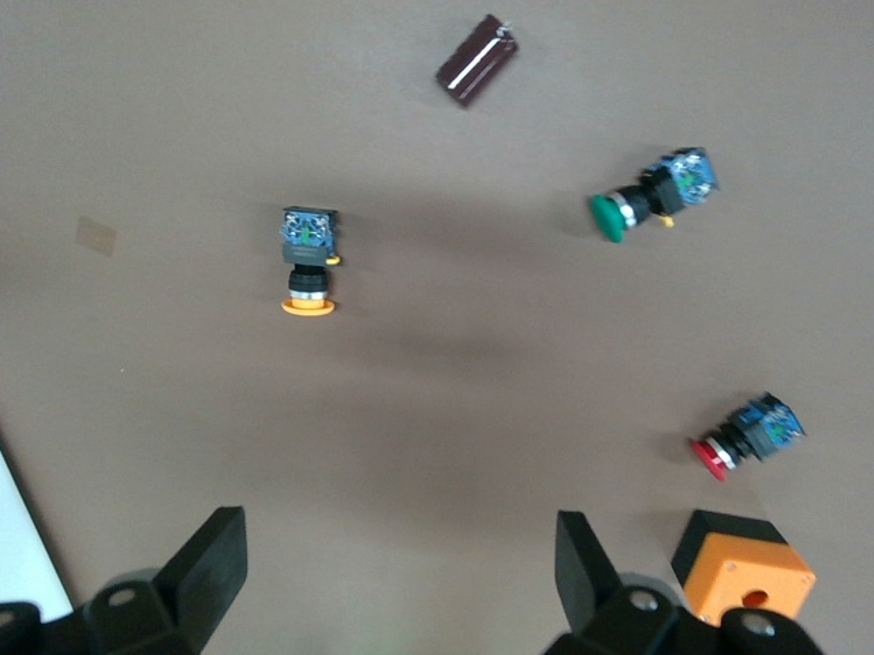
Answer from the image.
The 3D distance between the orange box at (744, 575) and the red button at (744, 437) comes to 11 centimetres.
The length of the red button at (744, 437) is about 8 centimetres.
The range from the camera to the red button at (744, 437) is 43 centimetres.
